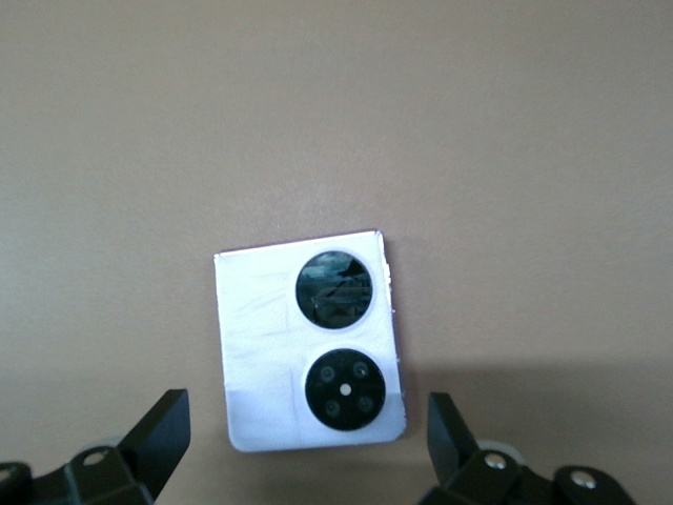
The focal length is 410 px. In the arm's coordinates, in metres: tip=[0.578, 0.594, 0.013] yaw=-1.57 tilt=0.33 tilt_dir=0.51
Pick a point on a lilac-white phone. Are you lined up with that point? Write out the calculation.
Lilac-white phone: pixel (308, 355)
Spot straight below the gripper: (312, 402)
Offset right in the image ≈ -0.001 m
Offset up in the image ≈ 0.019 m
Image right, in the arm's axes = (cos(yaw), sin(yaw)) = (cos(-1.57), sin(-1.57)) = (0.001, -1.000)
Image up, in the arm's axes = (-sin(yaw), cos(yaw)) = (1.000, 0.001)
Move = offset right · image right + offset up · image up = -0.001 · (0.001, -1.000) + 0.019 · (1.000, 0.001) = (0.019, 0.001) m
New position = tip + move = (0.578, 0.594) + (0.019, 0.001) = (0.597, 0.595) m
Distance to move = √(0.019² + 0.001²) = 0.019 m
Lined up (within 0.02 m)? 0.019 < 0.02, so yes
